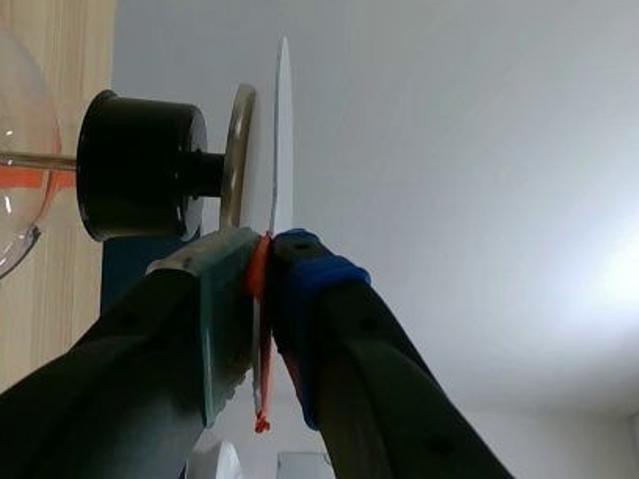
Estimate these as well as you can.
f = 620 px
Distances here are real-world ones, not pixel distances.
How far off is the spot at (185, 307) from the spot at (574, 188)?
Somewhere around 5.2 feet.

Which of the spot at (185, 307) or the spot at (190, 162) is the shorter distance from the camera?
The spot at (185, 307) is the nearer one.

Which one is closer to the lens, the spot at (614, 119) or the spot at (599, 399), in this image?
The nearer one is the spot at (614, 119).

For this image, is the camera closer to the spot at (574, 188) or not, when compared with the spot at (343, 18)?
no

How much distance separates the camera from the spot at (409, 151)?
4.7 feet or so.

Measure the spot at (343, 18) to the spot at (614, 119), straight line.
Around 2.1 feet.

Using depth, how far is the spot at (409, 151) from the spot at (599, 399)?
Around 6.0 feet, point to point.

